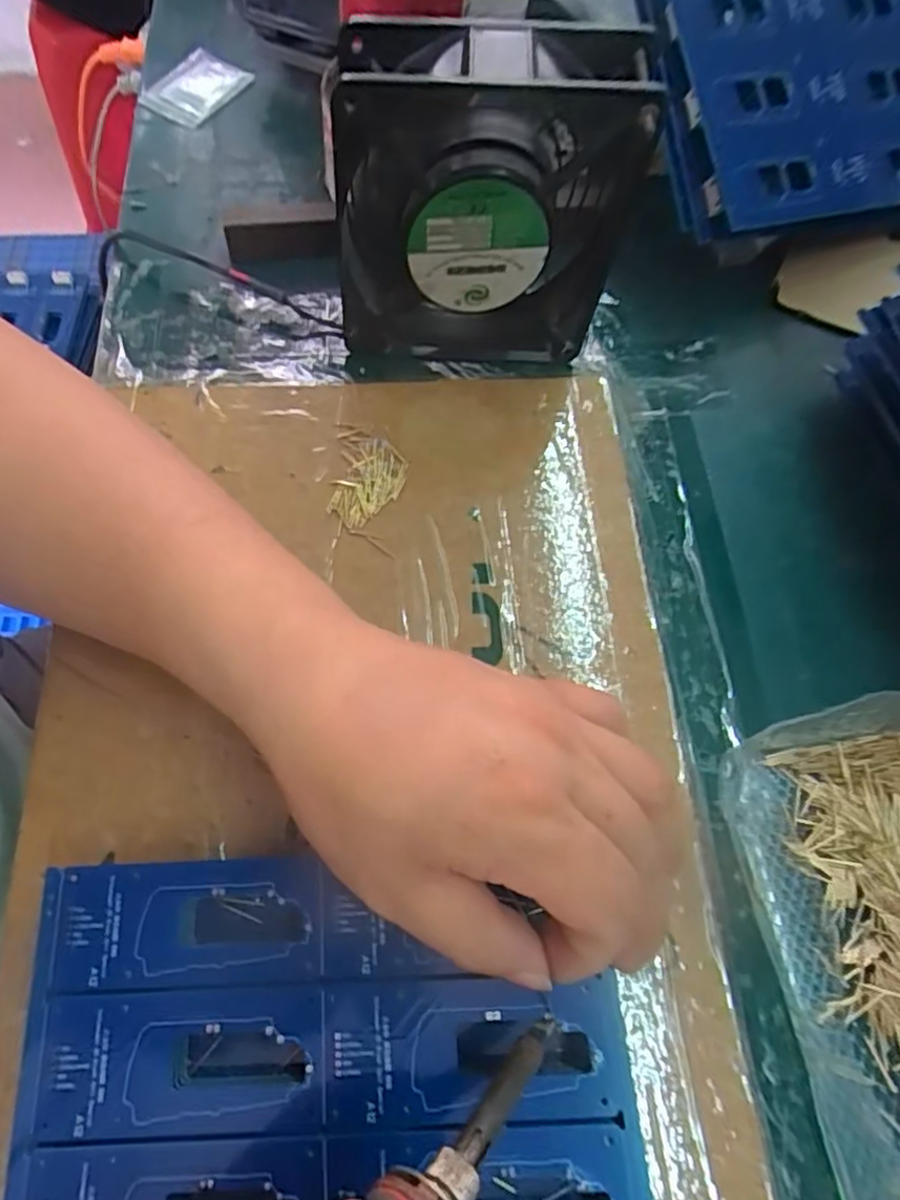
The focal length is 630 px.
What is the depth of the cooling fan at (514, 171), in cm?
27.8
